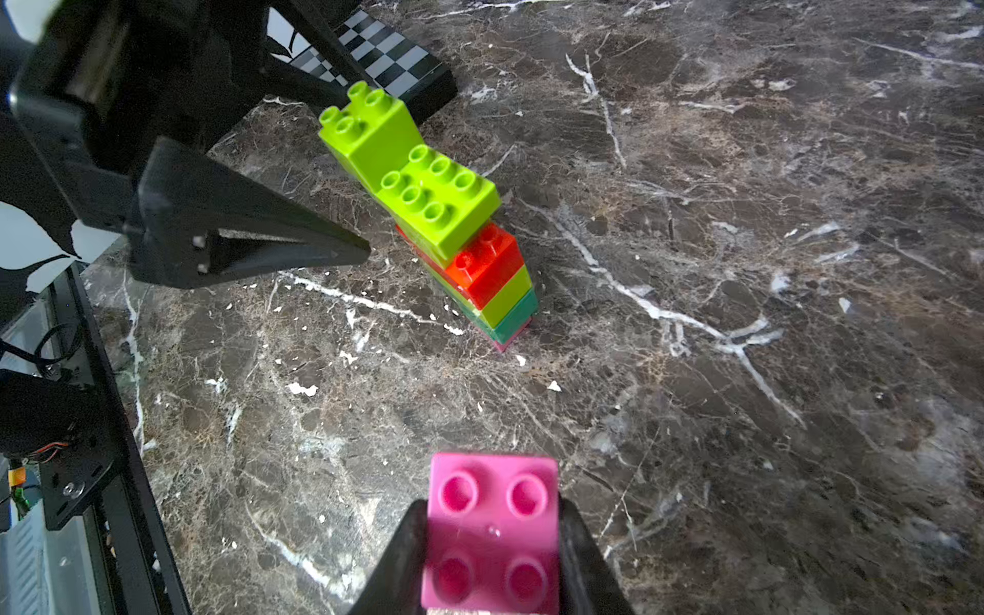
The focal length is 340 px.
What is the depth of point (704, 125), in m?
0.269
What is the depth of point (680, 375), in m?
0.200
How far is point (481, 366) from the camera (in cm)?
24.0
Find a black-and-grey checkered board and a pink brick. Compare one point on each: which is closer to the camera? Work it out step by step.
Black-and-grey checkered board: at (397, 62), depth ≈ 40.3 cm
Pink brick: at (490, 569), depth ≈ 7.7 cm
Comparison: 7.7 < 40.3
Closer: pink brick
